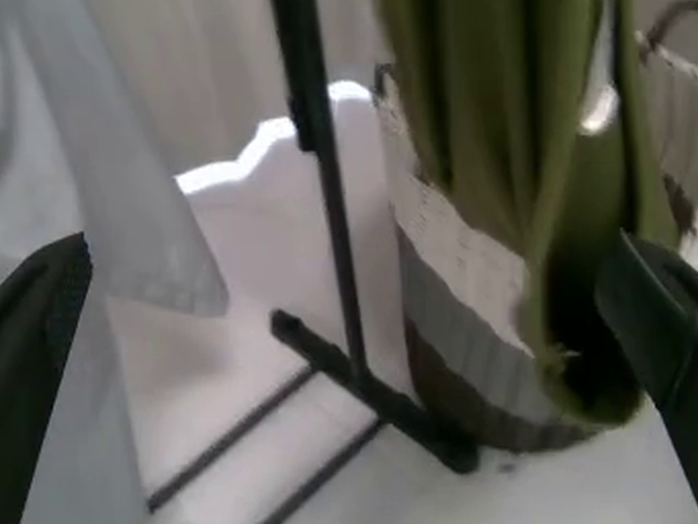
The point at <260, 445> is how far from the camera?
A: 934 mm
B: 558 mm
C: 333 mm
A: 934 mm
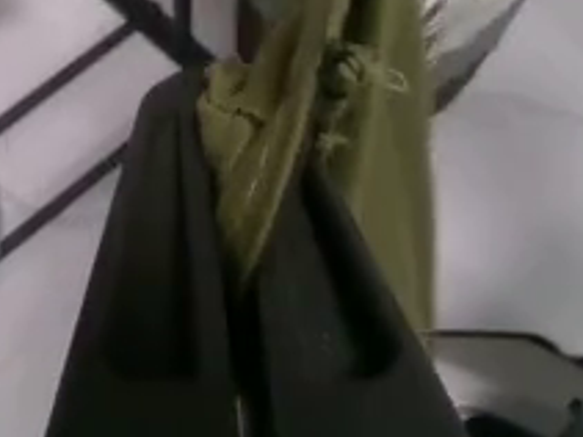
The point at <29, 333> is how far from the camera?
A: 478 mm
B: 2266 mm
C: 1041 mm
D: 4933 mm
C: 1041 mm
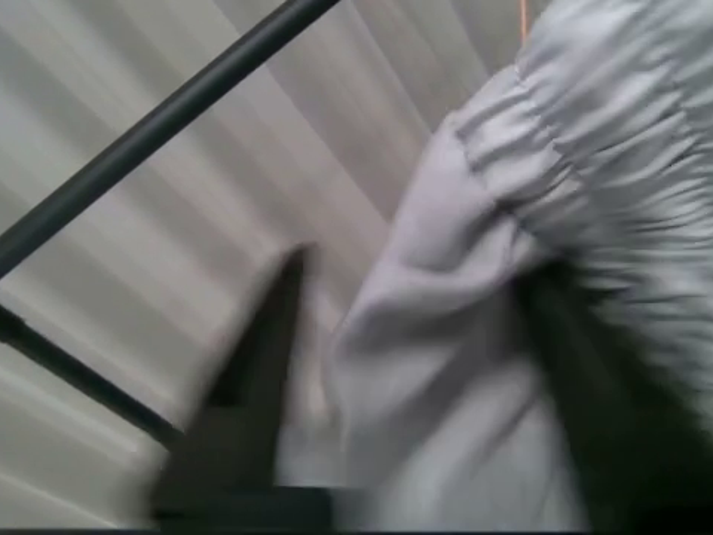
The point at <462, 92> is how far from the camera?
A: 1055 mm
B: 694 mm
A: 1055 mm
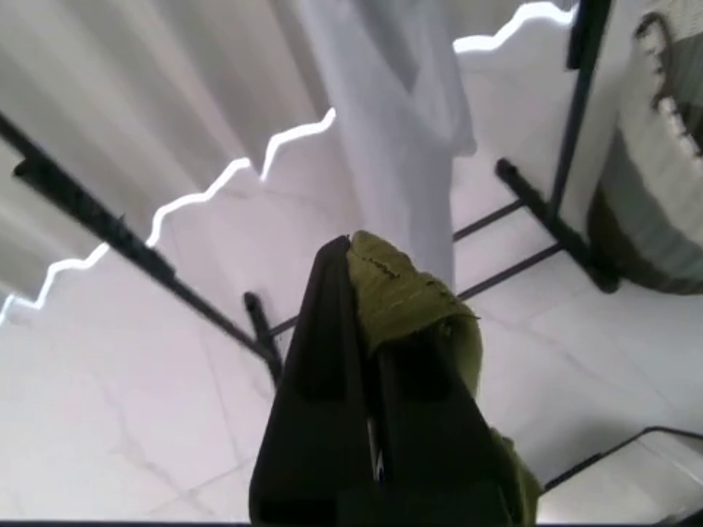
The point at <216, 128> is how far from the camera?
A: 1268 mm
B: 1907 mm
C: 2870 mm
A: 1268 mm
